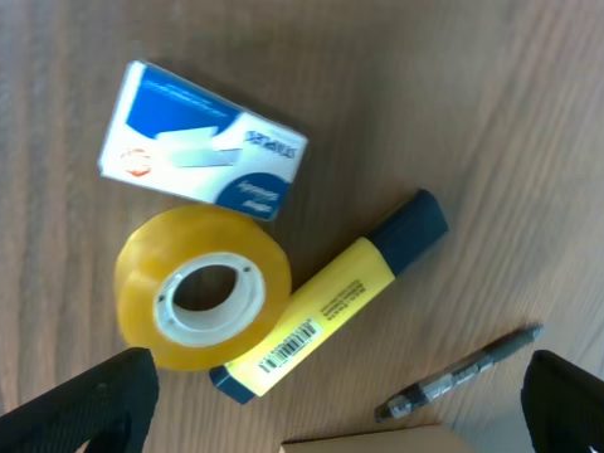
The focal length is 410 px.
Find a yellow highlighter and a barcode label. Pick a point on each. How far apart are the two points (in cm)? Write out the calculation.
Yellow highlighter: pixel (329, 300), depth ≈ 16.2 cm
Barcode label: pixel (306, 332), depth ≈ 16.2 cm
Difference in the image plane ≈ 1.6 cm
Depth difference = 16.2 − 16.2 = 0.0 cm
Distance = √(difference in the image plane² + depth difference²) = √(1.6² + 0.0²) = 1.6 cm
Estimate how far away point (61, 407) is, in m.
0.07
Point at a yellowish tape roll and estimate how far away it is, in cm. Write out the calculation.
Pixel: (200, 237)
Opposite edges: (115, 296), (289, 277)
Size in pixels = √((289 − 115)² + (296 − 277)²) = 175 px
Real size ≈ 5.4 cm
Depth = focal length × real size ÷ size in pixels = 410 × 5.4 ÷ 175 = 12.7 cm
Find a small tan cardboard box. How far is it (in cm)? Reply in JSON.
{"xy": [418, 436], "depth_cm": 25.8}
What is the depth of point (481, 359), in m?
0.27
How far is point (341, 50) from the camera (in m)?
0.14
